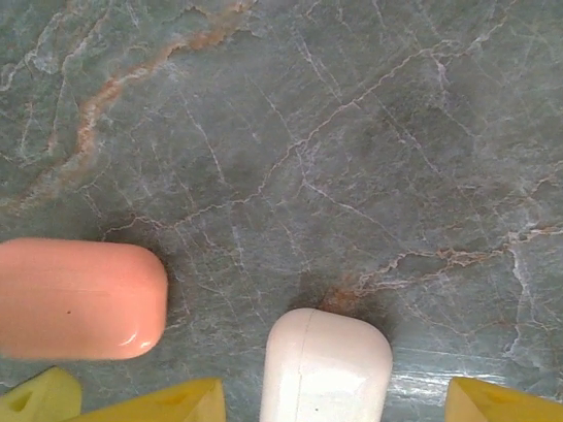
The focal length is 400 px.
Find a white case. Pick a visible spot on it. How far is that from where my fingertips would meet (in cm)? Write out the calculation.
Where the fingertips would meet: pixel (334, 395), depth ≈ 9.3 cm
White case: pixel (327, 361), depth ≈ 13.3 cm
Ahead = object depth - fingertip depth = 13.3 - 9.3 = 4.0 cm
Right of the fingertips ≈ -0.2 cm
Down from the fingertips ≈ 0.4 cm
Total distance = sqrt(ahead^2 + right^2 + down^2) = sqrt(4.0^2 + (-0.2)^2 + 0.4^2) = 4.0 cm
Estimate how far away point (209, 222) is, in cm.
14.9
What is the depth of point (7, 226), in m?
0.17
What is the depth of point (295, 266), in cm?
14.7
